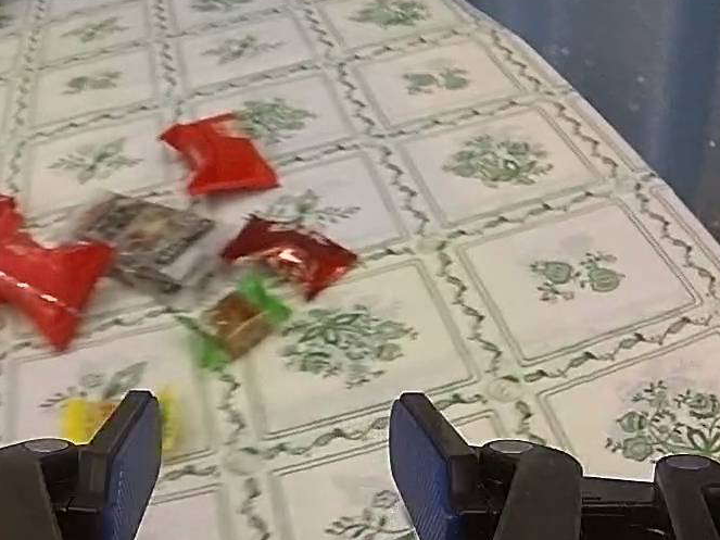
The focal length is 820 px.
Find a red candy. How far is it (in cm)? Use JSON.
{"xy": [225, 163], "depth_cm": 41.5}
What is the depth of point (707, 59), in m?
1.000
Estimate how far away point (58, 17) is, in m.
0.638
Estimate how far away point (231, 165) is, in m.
0.415
